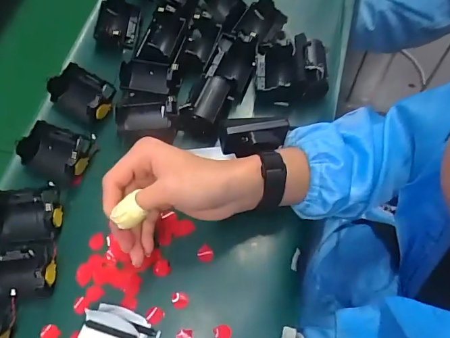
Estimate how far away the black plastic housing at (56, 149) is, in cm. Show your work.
Edge pixels: (22, 138), (85, 171)
Real size ≈ 8.2 cm
Size in pixels = √((85 − 22)² + (171 − 138)²) = 71 px
Focal length ≈ 380 px
Depth = focal length × real size / size in pixels = 380 × 8.2 / 71 = 43.9 cm
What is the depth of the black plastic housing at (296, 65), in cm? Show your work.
Edge pixels: (255, 70), (327, 70)
Real size ≈ 9.0 cm
Size in pixels = 327 − 255 = 72 px
Depth = focal length × real size / size in pixels = 380 × 9.0 / 72 = 47.5 cm
